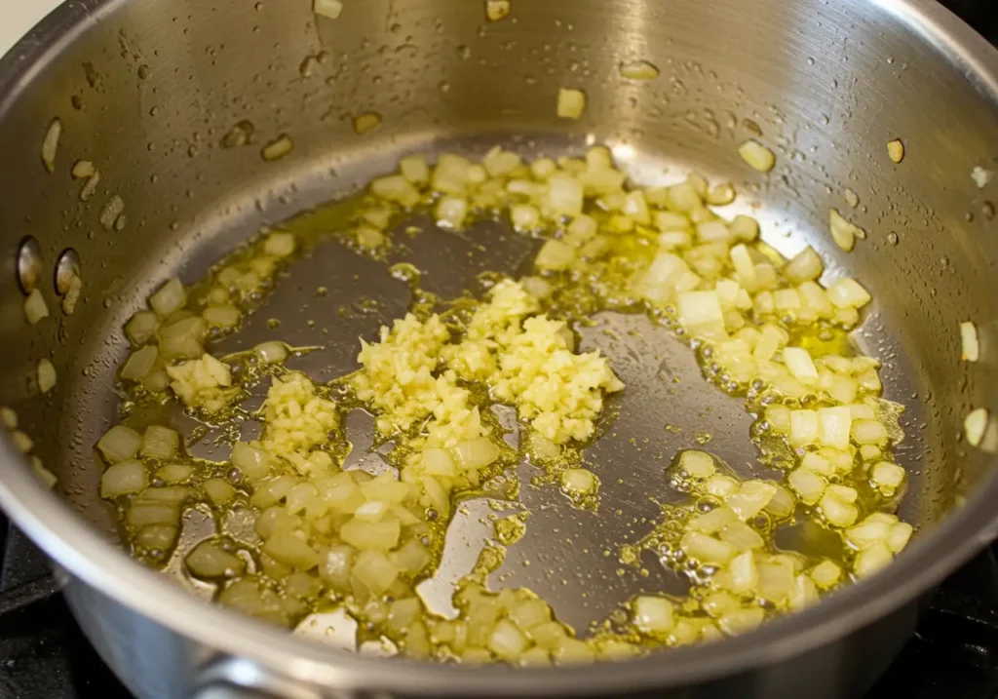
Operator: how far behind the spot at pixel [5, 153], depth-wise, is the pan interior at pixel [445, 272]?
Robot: approx. 74 mm
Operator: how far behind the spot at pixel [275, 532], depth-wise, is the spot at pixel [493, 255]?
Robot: approx. 76 mm
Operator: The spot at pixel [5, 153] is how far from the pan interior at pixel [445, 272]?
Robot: approx. 122 mm
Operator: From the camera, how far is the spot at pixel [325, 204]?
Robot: approx. 443 mm
